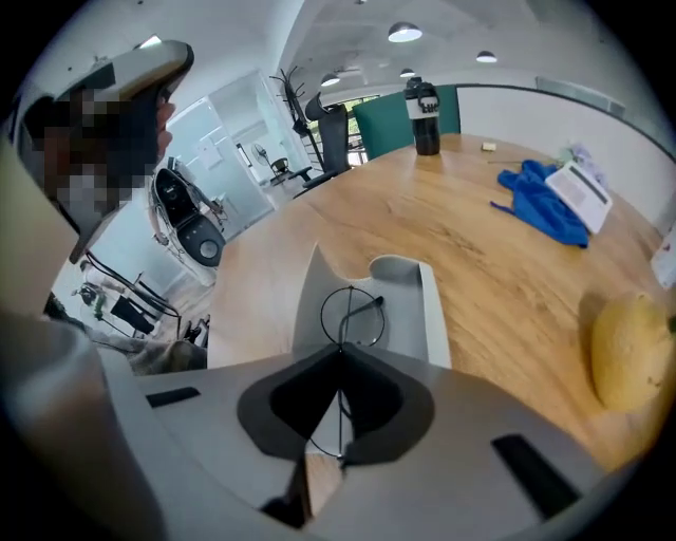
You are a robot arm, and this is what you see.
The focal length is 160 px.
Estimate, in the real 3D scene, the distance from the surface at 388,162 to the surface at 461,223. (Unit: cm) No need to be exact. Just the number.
32
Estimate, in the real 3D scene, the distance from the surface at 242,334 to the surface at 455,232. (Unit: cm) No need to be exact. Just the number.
29
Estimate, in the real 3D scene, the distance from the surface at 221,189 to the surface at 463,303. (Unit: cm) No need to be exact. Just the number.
346
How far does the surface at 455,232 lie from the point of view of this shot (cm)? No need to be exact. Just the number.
17
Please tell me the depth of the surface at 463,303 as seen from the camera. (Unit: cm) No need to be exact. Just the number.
12
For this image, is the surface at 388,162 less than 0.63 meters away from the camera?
yes
